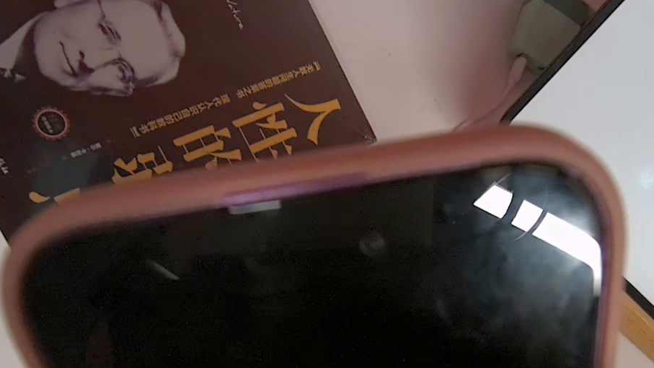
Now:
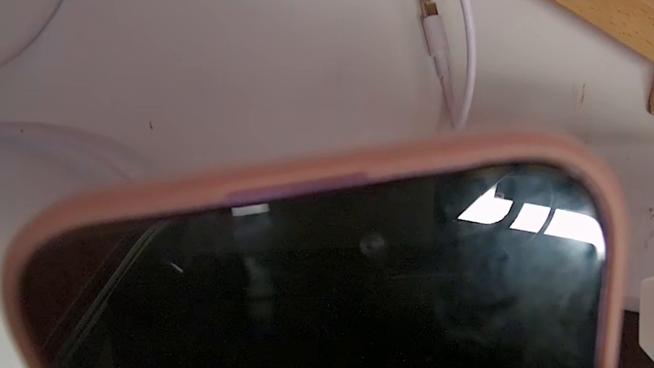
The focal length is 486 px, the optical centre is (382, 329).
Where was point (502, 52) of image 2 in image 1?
hidden
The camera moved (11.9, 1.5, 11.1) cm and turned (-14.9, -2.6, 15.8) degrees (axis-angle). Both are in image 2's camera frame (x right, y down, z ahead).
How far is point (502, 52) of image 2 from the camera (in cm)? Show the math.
Match in image 1: hidden, so can't triangulate
Depth ≈ 25.6 cm
